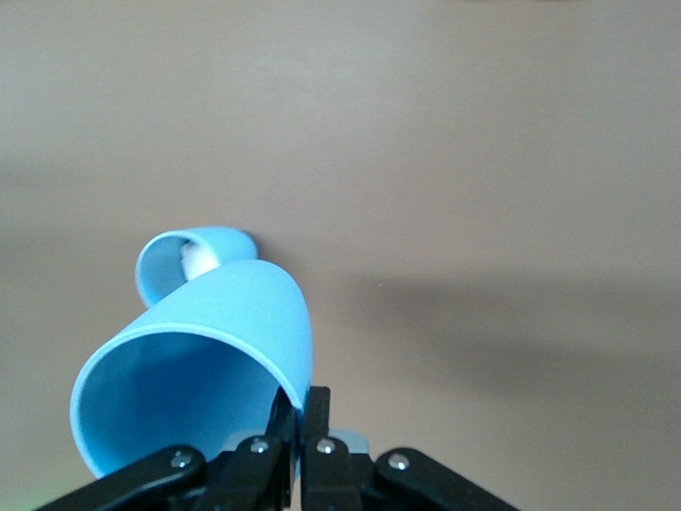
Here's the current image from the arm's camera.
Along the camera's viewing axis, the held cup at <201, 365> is 0.22 metres out.
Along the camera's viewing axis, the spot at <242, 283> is 0.18 metres out.
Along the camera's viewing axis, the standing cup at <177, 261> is 0.41 metres out.
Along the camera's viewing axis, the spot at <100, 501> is 0.10 metres out.
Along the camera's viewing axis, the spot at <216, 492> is 0.09 metres out.
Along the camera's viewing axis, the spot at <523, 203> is 0.40 metres out.
